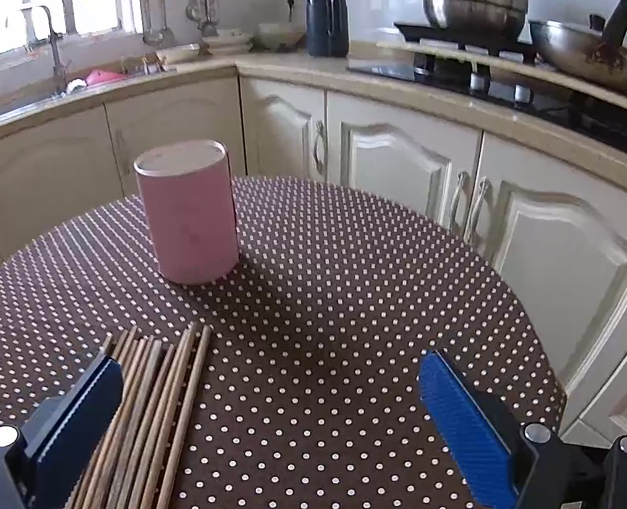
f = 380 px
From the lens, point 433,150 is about 70.6 cm away.
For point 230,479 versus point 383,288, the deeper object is point 383,288.
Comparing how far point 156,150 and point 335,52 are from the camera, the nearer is point 156,150.
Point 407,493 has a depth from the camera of 18.6 cm.
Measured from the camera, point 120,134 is 95.3 cm away.
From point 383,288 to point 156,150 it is 24.7 cm.
